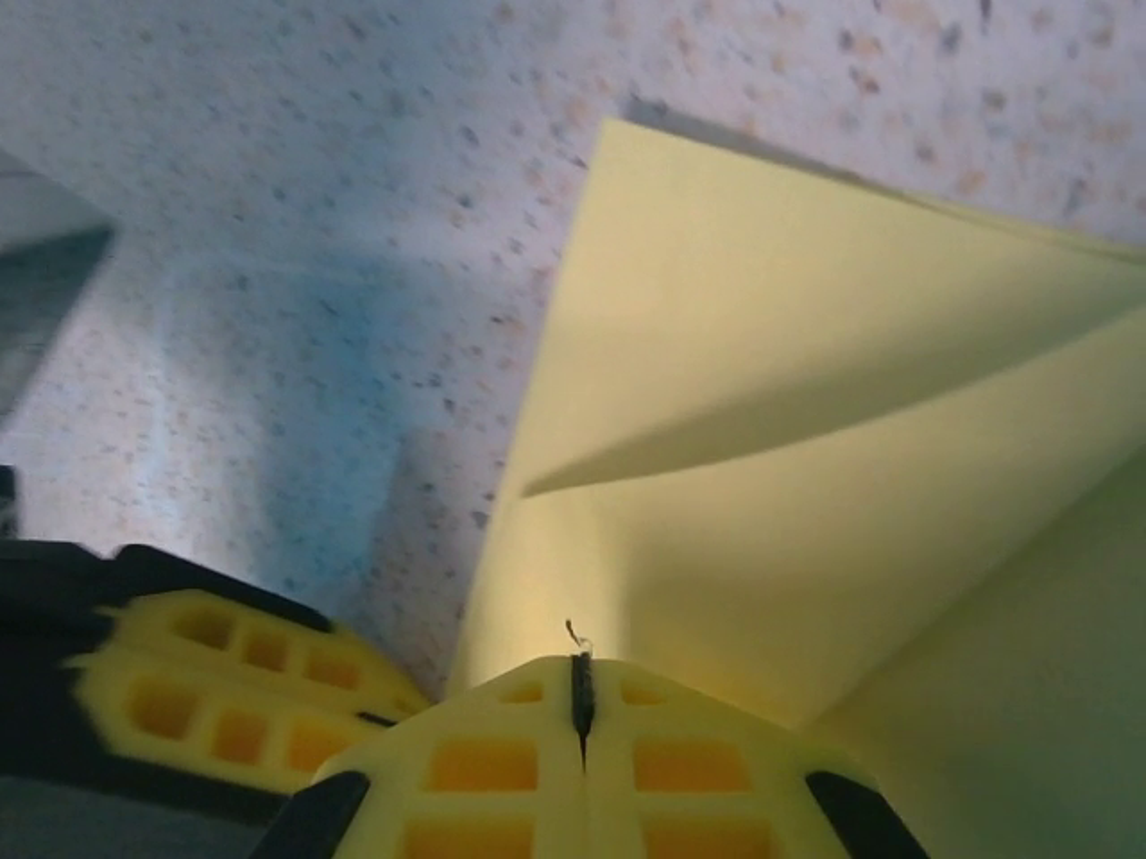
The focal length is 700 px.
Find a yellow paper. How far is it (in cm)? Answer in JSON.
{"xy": [817, 394], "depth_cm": 8.4}
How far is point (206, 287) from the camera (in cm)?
18.4
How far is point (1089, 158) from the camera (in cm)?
6.6
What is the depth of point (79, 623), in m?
0.103
